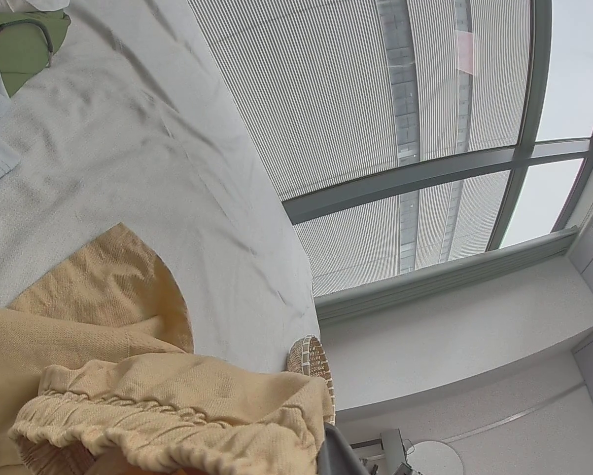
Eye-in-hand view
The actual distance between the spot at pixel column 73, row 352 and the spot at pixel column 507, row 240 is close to 2.71 meters.
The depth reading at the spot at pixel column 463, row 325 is 1.78 meters.
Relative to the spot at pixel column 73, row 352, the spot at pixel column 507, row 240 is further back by 1.77 meters.
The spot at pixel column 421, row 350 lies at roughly 1.77 meters from the camera.
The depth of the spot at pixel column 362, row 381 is 1.74 meters.
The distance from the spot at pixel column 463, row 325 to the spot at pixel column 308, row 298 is 1.46 meters.
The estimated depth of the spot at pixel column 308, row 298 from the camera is 1.28 meters.
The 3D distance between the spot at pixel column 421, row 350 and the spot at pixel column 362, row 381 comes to 0.54 meters.
